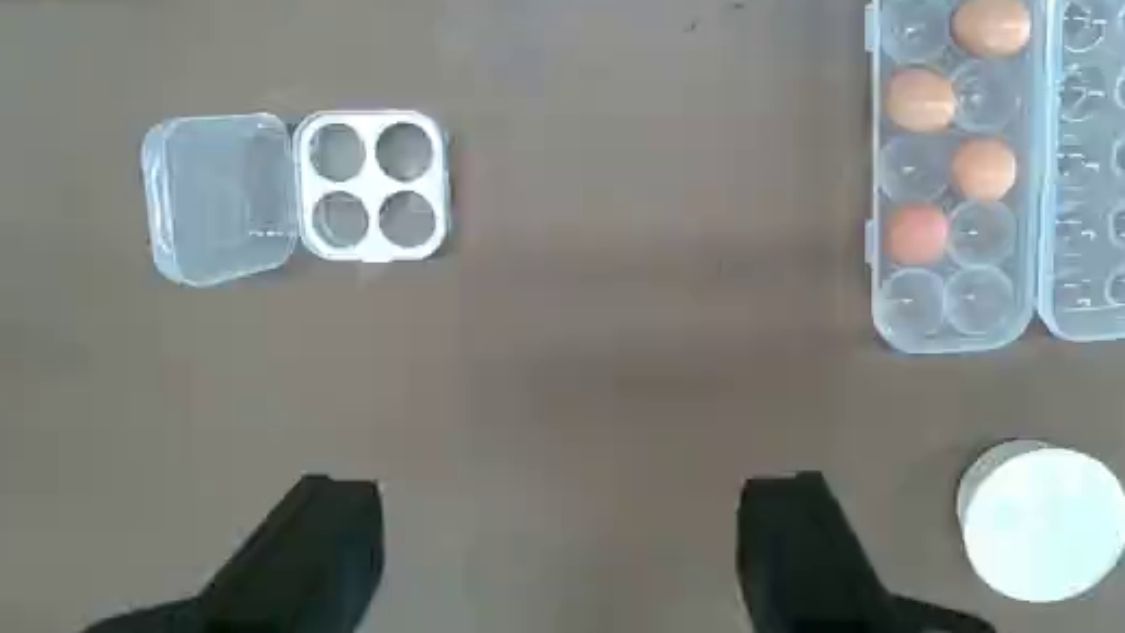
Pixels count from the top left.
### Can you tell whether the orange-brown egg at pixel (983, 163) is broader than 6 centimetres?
nope

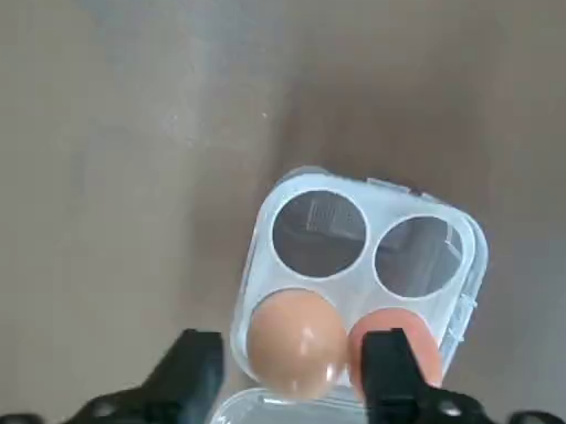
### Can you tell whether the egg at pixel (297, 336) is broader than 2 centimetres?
yep

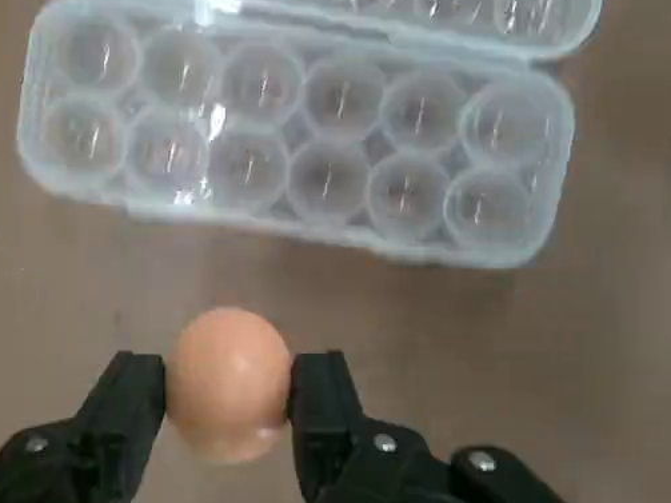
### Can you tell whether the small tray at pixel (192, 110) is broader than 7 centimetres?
yep

